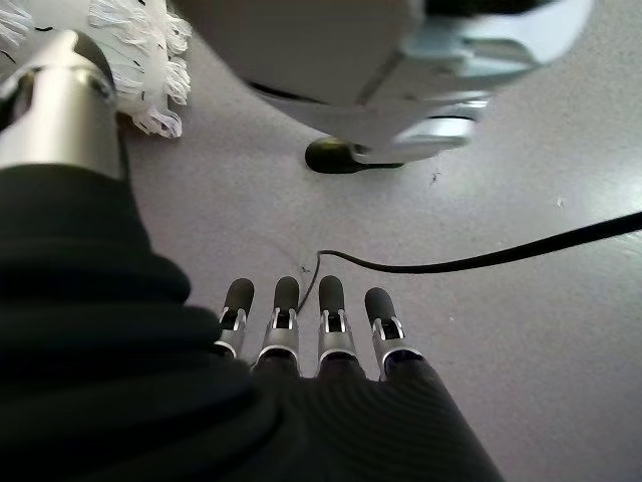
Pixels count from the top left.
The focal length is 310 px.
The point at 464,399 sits 67.6 cm from the camera.
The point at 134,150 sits 70.0 cm from the camera.
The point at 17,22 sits 44.3 cm from the camera.
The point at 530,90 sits 58.2 cm from the camera.
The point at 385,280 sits 66.5 cm from the camera.
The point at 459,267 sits 63.8 cm from the camera.
